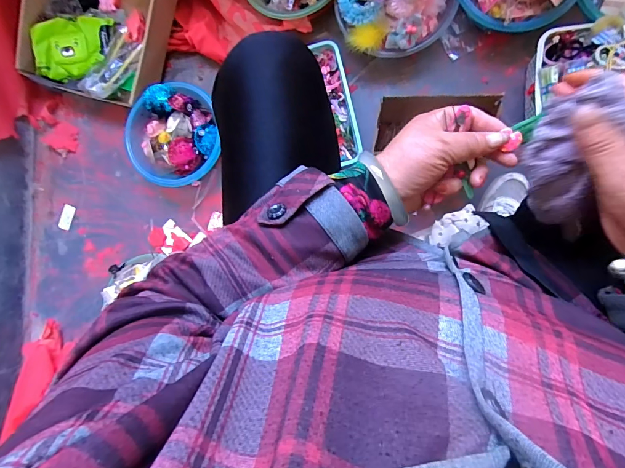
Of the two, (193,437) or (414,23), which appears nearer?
(193,437)

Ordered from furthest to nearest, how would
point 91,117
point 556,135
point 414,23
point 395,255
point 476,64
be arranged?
point 91,117 > point 476,64 > point 414,23 > point 395,255 > point 556,135

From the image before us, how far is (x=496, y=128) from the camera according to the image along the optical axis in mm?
307

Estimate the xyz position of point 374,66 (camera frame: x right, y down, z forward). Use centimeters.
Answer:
(13.8, -37.1, 79.3)

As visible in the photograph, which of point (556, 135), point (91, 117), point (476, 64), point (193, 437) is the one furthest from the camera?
point (91, 117)

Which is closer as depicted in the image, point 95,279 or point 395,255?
point 395,255

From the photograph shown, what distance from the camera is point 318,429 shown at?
0.449 ft

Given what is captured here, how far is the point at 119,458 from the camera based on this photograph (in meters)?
0.124

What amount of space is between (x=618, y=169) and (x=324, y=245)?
0.671 feet

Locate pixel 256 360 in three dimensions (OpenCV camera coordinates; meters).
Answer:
(-0.029, 0.066, 0.186)

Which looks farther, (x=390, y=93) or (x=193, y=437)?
(x=390, y=93)

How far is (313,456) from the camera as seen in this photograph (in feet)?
0.421

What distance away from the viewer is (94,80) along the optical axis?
79.4cm

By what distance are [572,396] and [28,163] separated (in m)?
1.112

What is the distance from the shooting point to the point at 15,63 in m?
0.820

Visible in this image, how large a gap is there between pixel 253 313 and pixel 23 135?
0.964 metres

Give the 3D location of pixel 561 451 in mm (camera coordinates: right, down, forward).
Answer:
(100, 87, 144)

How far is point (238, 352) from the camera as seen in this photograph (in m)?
0.183

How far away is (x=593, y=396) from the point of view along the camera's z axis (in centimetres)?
17.4

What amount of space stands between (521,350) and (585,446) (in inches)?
1.81

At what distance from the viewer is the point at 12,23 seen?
823 millimetres

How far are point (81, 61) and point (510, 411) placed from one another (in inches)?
40.76

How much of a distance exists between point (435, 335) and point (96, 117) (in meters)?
0.964
